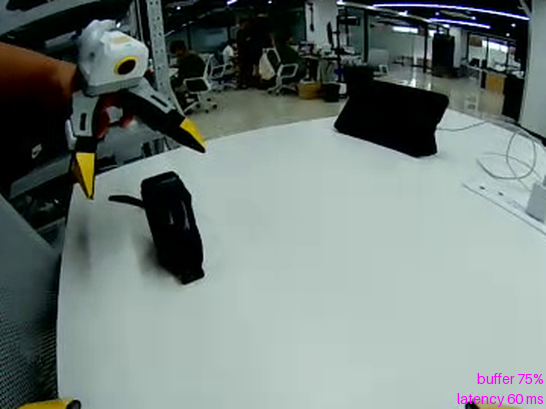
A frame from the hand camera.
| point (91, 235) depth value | 0.390 meters |
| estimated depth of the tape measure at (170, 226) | 0.291 meters |
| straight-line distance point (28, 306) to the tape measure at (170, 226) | 0.178 meters |
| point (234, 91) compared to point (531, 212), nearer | Point (531, 212) |
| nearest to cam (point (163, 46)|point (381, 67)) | Point (163, 46) |
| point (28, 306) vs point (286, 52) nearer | Point (28, 306) |
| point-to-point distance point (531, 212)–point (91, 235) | 0.638 meters |
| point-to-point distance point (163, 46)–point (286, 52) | 4.258 meters |
